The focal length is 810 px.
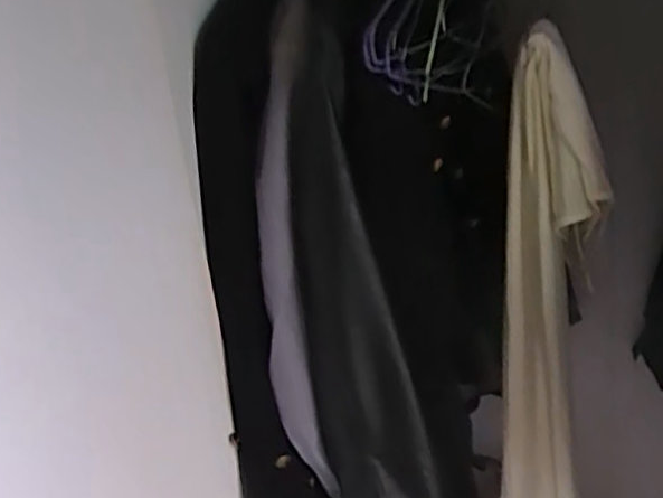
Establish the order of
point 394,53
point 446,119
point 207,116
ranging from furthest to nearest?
point 446,119 > point 394,53 > point 207,116

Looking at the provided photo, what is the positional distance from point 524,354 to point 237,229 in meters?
0.394

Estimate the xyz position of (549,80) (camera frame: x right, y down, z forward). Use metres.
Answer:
(0.221, -0.171, 0.821)

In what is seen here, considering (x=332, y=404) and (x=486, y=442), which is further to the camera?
(x=486, y=442)

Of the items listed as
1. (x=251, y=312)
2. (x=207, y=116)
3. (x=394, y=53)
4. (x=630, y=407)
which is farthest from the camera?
(x=630, y=407)

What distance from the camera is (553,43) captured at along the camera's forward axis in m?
0.819

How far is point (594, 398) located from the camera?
52.13 inches

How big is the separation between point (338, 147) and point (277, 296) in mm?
172

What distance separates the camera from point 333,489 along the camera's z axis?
90.7 cm

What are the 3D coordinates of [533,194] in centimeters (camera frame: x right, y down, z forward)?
(22.2, -6.0, 88.5)

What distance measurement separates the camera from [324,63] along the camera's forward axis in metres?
0.727

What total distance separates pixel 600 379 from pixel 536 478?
0.351 m

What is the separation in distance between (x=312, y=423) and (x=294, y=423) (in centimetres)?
2.1

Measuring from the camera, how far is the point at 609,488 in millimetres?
1350

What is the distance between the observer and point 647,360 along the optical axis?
1.222m

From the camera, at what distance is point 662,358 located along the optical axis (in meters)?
1.190

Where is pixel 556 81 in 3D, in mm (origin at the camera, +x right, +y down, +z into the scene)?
(229, -171, 824)

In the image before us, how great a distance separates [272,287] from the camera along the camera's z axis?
32.02 inches

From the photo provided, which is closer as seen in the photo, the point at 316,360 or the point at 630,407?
the point at 316,360

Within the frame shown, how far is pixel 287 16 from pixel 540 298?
0.420 m

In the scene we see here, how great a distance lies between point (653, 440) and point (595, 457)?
10.2 centimetres

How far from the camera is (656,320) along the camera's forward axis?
1.149 m
